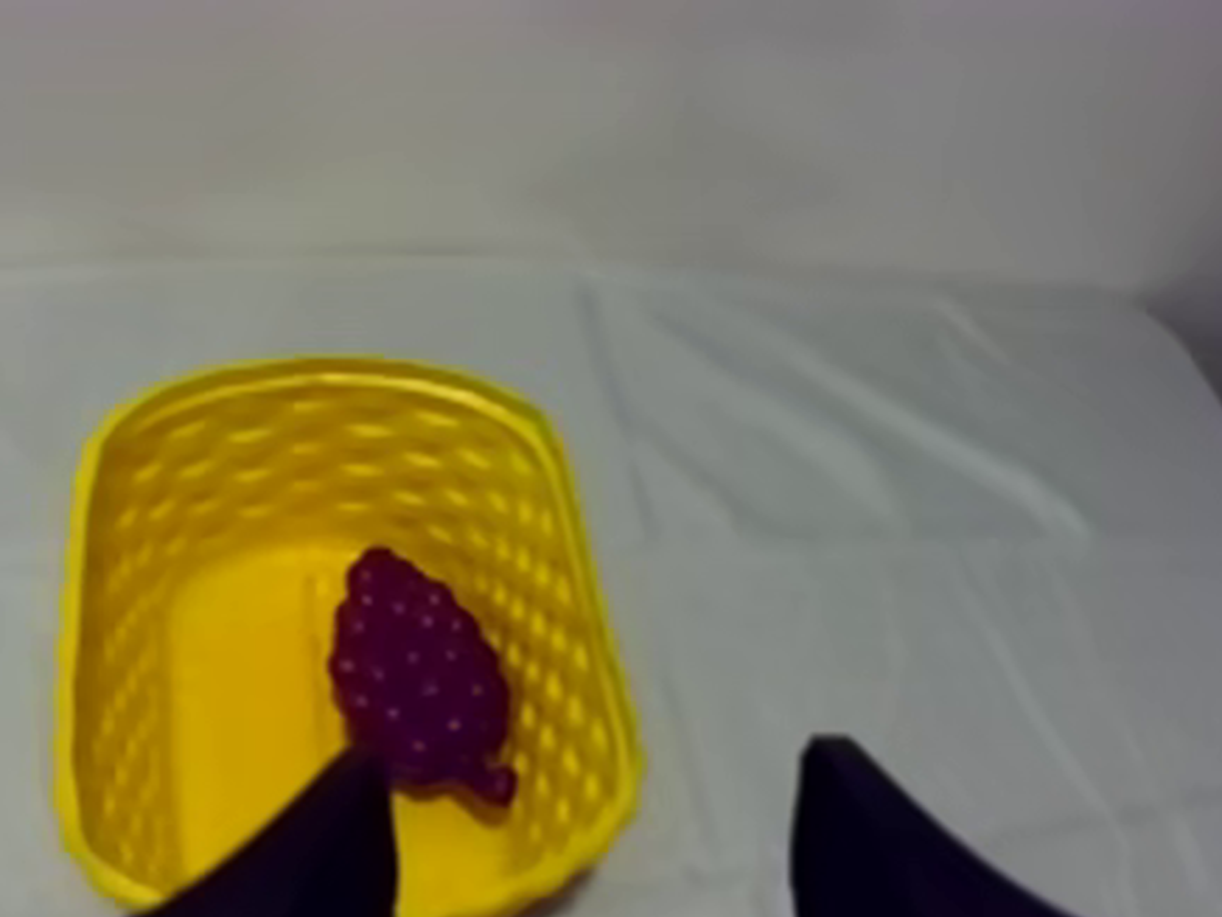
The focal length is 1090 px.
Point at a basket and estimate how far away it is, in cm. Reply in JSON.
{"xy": [172, 562], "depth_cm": 40.7}
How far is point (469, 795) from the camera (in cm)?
40.2
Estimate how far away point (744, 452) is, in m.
0.561
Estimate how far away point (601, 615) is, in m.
0.365
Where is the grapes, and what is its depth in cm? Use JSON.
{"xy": [413, 674], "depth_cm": 38.7}
